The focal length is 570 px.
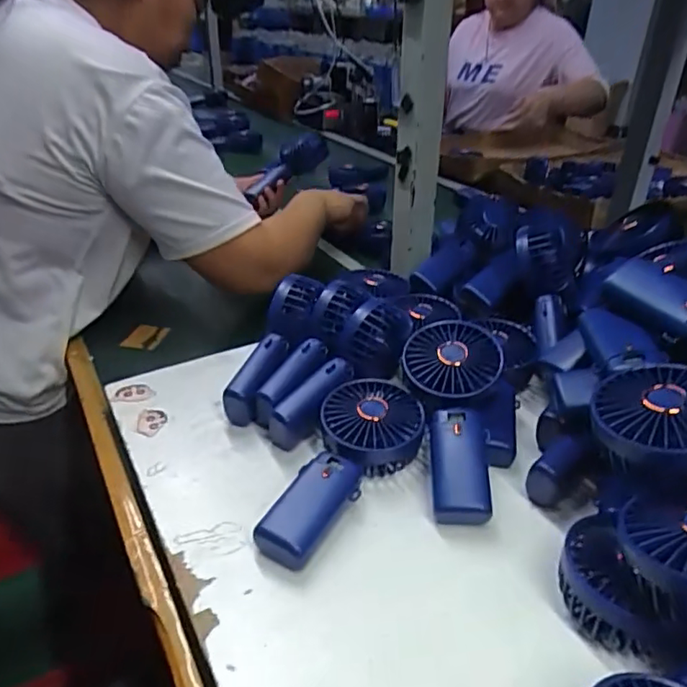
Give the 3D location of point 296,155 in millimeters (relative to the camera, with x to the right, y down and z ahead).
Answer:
(-85, -339, 1035)

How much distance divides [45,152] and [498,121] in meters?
1.75

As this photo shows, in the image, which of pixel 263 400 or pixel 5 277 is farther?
pixel 5 277

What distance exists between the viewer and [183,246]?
2.245 feet

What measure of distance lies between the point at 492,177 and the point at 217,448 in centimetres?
105.2

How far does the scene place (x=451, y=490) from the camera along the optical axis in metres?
0.43

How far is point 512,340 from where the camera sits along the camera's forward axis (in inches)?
23.11

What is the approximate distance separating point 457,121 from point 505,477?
6.015ft

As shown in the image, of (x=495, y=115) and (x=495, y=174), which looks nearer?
(x=495, y=174)

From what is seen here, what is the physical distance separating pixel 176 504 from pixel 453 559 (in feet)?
0.70

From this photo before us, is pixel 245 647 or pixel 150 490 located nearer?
pixel 245 647

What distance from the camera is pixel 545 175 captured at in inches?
49.35

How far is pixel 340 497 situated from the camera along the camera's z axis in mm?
428

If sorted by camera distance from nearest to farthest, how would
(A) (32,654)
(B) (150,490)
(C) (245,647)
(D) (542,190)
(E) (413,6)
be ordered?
(C) (245,647), (B) (150,490), (E) (413,6), (A) (32,654), (D) (542,190)

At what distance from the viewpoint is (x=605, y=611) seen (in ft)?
1.12

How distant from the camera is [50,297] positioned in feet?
2.21

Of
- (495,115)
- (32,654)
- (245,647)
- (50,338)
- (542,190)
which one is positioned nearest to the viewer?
(245,647)

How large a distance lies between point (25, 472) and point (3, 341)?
32.7cm

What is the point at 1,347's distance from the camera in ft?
2.17

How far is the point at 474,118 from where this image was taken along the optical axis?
6.654 feet

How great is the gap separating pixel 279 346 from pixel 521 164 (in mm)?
932

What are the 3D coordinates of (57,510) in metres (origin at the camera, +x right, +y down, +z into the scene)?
(-0.462, 0.270, 0.927)

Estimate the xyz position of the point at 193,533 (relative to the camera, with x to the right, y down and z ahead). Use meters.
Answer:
(-0.111, 0.140, 0.423)
